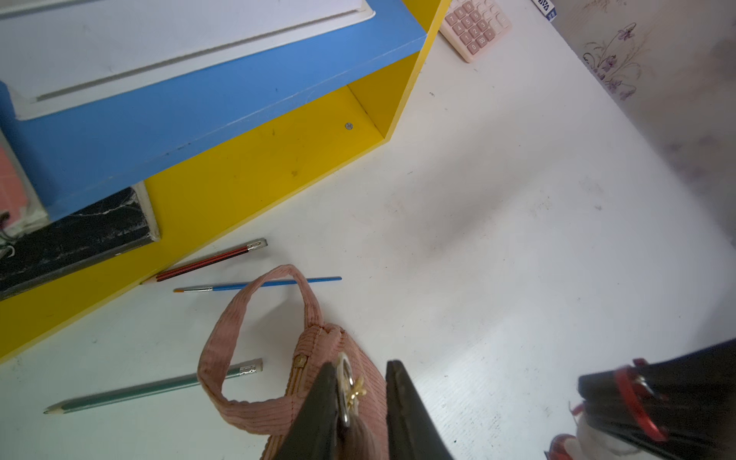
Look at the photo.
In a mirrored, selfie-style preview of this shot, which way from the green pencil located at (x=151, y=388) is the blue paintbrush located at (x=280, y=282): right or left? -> left
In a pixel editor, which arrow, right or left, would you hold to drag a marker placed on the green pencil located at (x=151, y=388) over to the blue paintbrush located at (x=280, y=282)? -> right
